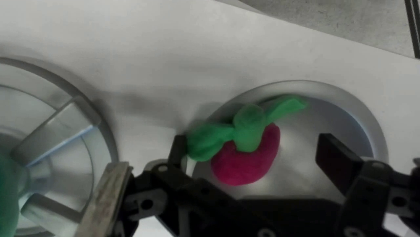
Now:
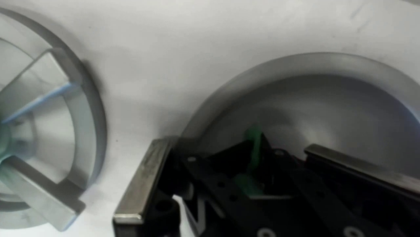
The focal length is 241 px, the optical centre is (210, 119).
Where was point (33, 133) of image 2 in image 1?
[50, 169]
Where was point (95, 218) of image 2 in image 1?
hidden
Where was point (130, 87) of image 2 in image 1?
[138, 119]
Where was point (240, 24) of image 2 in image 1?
[228, 62]
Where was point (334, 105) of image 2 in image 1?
[301, 116]
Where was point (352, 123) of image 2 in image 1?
[314, 128]
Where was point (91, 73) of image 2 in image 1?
[101, 110]
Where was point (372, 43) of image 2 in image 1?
[325, 70]
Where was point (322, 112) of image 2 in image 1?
[292, 122]
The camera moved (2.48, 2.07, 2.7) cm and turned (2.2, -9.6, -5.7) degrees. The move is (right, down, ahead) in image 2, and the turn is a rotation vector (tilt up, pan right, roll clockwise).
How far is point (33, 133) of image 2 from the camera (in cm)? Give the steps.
In image 1: (50, 169)
Lens distortion: small
Corrected for the turn = (50, 169) rotated by (-2.2, 9.6, 5.7) degrees = (98, 161)
Disparity in x = 98 - 33 = 65 px
Pixels from centre = 98 - 210 = -112 px
Depth = (focal length × move right - pixels from centre × move ahead) / disparity = (241 × 2.48 - (-112) × 2.7) / 65 = (597.68 - (-302.4)) / 65 = 900.08 / 65 = 13.8 cm
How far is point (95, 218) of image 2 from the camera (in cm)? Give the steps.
In image 1: hidden, so can't triangulate
Depth ≈ 15.9 cm
